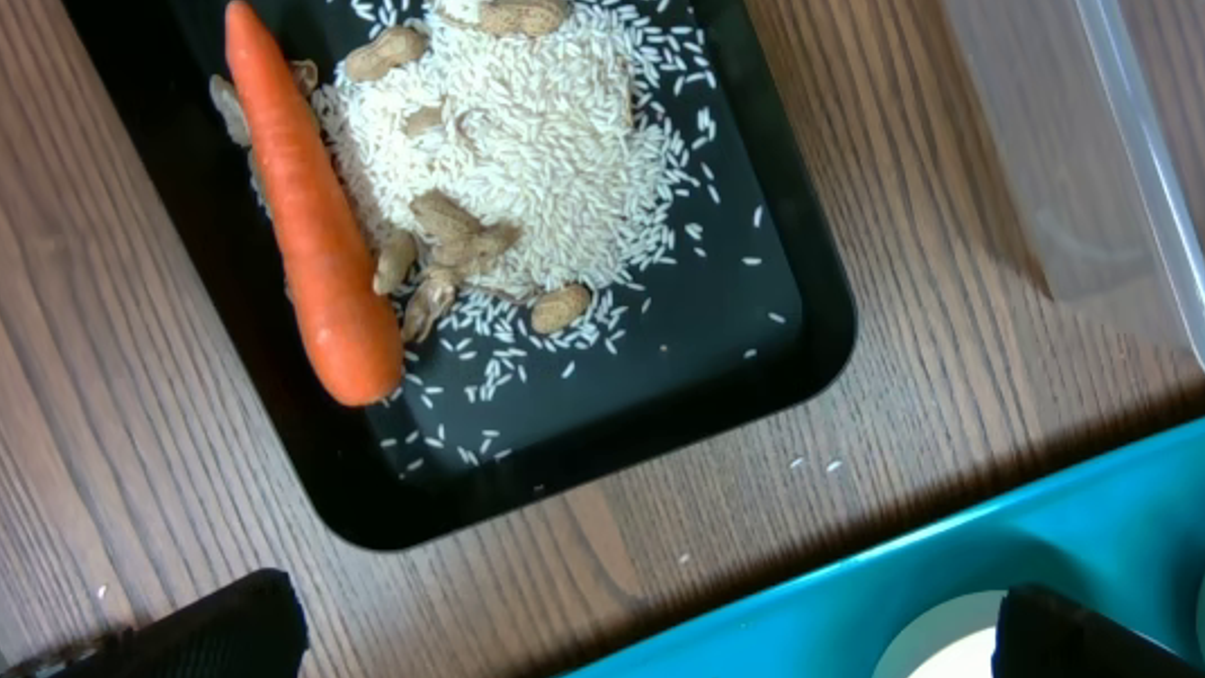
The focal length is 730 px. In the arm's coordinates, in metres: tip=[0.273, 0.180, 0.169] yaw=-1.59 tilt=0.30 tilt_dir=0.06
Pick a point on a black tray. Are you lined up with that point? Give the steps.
Black tray: at (661, 395)
Going straight down, the gripper lands at: (659, 374)
Gap right in the picture ≈ 0.000 m
Gap up in the picture ≈ -0.008 m
Picture right, in the arm's axes = (cos(yaw), sin(yaw)) = (cos(-1.59), sin(-1.59)) = (-0.019, -1.000)
Picture up, in the arm's axes = (-sin(yaw), cos(yaw)) = (1.000, -0.019)
Move = gap right × picture right + gap up × picture up = 0.000 × (-0.019, -1.000) + (-0.008) × (1.000, -0.019) = (-0.008, 0.000) m
Goal = tip + move = (0.273, 0.180) + (-0.008, 0.000) = (0.265, 0.180) m
Length of the move = √((-0.008)² + 0.000²) = 0.008 m
Lined up (within 0.02 m)? 0.008 < 0.02, so yes
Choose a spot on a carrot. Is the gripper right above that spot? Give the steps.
Carrot: at (345, 316)
Going straight down, the gripper lands at: (659, 374)
Gap right in the picture ≈ -0.102 m
Gap up in the picture ≈ 0.023 m
Picture right, in the arm's axes = (cos(yaw), sin(yaw)) = (cos(-1.59), sin(-1.59)) = (-0.019, -1.000)
Picture up, in the arm's axes = (-sin(yaw), cos(yaw)) = (1.000, -0.019)
Move = gap right × picture right + gap up × picture up = -0.102 × (-0.019, -1.000) + 0.023 × (1.000, -0.019) = (0.025, 0.102) m
Goal = tip + move = (0.273, 0.180) + (0.025, 0.102) = (0.298, 0.282) m
Length of the move = √(0.025² + 0.102²) = 0.105 m
Lined up (within 0.02 m)? 0.105 ≥ 0.02, so no
